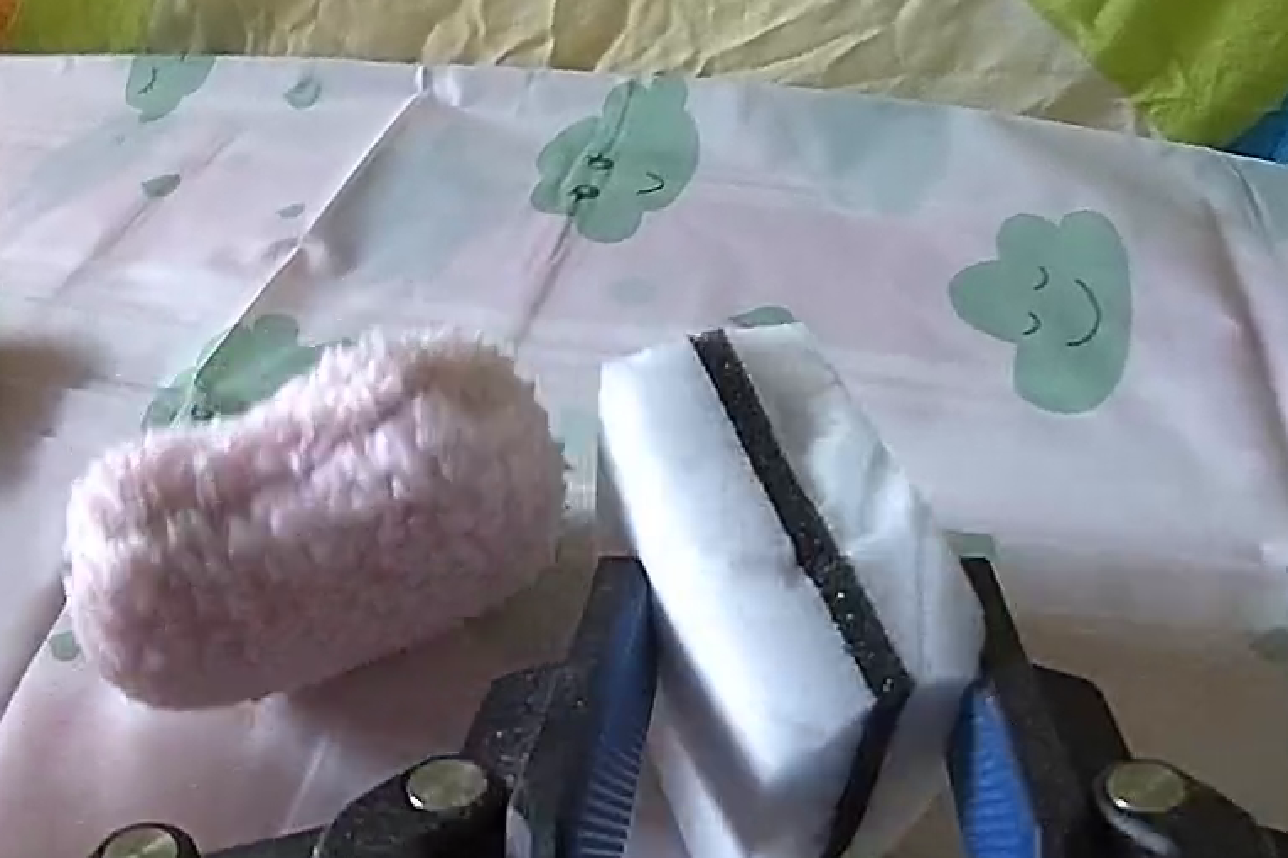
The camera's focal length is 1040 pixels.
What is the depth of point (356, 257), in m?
0.243
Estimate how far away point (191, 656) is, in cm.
12.3
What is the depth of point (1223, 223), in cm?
26.8
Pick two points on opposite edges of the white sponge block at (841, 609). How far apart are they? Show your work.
Real size ≈ 3.1 cm
Opposite edges: (664, 639), (970, 589)
Size in pixels = √((970 - 664)² + (639 - 589)²) = 310 px
